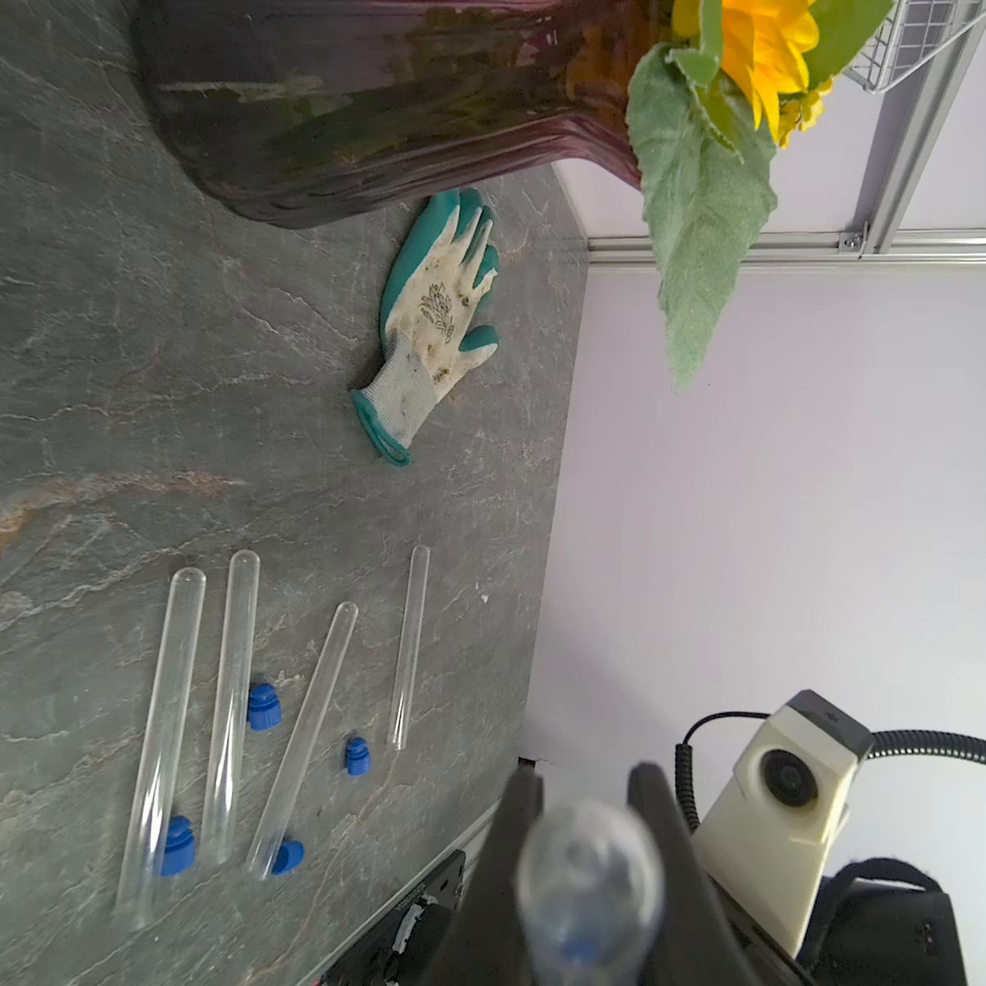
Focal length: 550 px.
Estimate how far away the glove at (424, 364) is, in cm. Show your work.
True size ~ 20.9 cm
Edges: (393, 463), (479, 197)
Size in the image = sqrt((479 - 393)**2 + (463 - 197)**2) = 280 px
Depth = focal length * true size / size in the image = 550 * 20.9 / 280 = 41.1 cm
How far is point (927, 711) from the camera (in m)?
0.667
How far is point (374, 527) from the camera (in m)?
0.396
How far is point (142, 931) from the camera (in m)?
0.259
